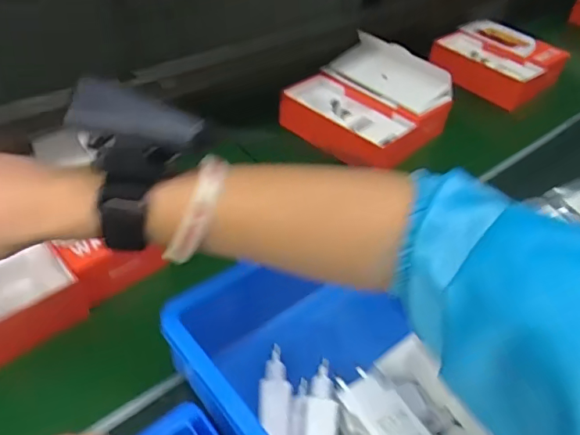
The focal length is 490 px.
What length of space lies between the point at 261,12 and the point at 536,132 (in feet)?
2.162

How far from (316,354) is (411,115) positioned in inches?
14.42

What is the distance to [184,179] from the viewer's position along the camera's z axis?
270 mm

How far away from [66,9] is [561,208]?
43.24 inches

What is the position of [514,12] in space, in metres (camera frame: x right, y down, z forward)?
(0.644, -0.586, 1.398)

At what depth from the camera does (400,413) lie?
333mm

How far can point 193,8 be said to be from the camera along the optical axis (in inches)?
44.67

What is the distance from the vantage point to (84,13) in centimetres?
113.4

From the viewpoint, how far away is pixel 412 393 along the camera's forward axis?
0.370 metres

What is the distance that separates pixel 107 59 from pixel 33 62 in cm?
16.5

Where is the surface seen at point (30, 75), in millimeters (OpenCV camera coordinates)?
(-612, -335, 1151)

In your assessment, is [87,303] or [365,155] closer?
[87,303]

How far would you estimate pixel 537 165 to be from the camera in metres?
0.664

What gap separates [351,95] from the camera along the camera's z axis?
0.706 m

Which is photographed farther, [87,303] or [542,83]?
[542,83]

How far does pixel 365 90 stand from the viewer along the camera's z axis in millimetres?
699

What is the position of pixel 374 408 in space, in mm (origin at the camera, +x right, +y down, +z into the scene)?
(59, 132, 337)

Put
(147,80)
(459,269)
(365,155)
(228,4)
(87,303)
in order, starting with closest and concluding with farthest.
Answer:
(459,269)
(87,303)
(365,155)
(147,80)
(228,4)

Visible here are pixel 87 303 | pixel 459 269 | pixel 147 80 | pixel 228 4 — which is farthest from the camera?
pixel 228 4

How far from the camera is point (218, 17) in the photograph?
1138 mm

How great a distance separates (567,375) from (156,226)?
8.14 inches

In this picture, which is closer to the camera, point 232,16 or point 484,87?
point 484,87

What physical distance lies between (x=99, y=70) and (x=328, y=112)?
74.0cm
